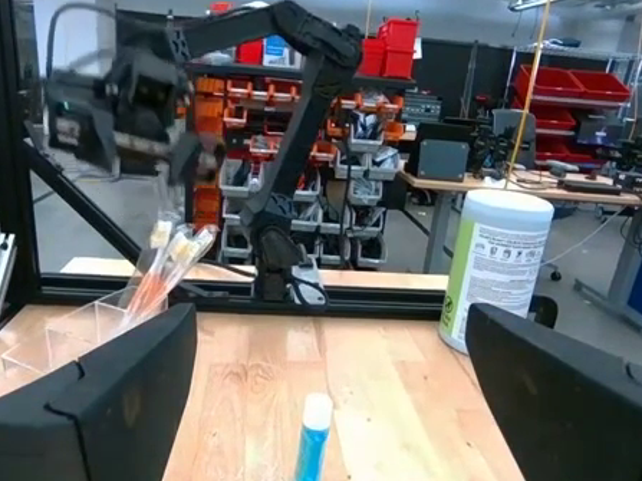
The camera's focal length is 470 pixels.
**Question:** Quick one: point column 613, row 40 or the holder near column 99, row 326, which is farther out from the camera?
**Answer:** Point column 613, row 40, by depth.

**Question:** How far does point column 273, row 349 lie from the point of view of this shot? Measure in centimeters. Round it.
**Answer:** 61 centimeters.

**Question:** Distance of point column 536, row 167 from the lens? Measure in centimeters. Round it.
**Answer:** Approximately 304 centimeters.

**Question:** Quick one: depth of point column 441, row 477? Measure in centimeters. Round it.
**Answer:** It's 43 centimeters away.

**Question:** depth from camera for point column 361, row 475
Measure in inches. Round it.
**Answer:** 17 inches.

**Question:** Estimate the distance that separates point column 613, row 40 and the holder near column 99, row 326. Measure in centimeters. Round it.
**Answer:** roughly 612 centimeters

